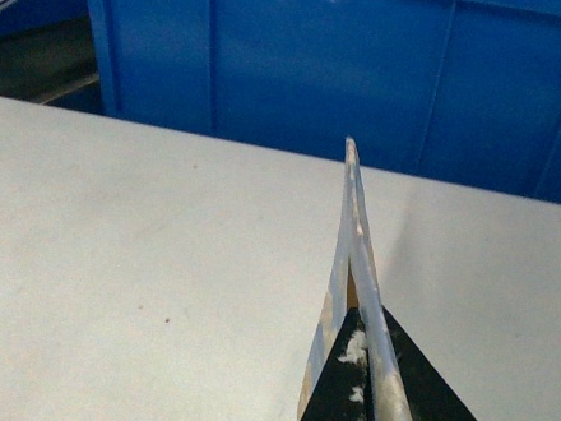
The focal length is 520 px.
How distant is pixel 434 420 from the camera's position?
6.8 centimetres

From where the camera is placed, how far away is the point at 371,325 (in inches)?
3.44

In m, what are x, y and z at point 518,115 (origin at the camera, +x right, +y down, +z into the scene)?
(0.187, -0.075, 0.391)

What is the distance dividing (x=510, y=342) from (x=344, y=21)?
0.260 m

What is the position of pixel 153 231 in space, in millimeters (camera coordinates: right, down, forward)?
(-80, 14, 336)

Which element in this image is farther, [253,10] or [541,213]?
[253,10]

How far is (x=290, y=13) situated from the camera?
0.402 metres

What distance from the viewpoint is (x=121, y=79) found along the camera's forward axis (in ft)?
1.598

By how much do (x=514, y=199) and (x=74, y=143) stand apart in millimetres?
329

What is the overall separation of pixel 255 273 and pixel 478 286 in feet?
0.437

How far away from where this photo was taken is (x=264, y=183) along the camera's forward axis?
0.370 meters

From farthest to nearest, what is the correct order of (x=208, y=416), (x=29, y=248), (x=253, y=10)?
(x=253, y=10) → (x=29, y=248) → (x=208, y=416)

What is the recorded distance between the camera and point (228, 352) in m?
0.265

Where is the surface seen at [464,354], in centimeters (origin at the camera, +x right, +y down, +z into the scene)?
(9.7, 7.6, 26.5)

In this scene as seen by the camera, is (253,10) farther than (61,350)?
Yes

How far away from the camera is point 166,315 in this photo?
11.18 inches

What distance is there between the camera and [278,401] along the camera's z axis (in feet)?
0.800

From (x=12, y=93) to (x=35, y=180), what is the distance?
26.1cm

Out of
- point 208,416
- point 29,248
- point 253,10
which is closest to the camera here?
point 208,416

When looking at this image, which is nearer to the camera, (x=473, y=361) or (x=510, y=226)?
(x=473, y=361)

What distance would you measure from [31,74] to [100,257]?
38.4cm

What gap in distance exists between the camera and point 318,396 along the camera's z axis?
7.3 cm

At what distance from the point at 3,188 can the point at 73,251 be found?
9.0cm
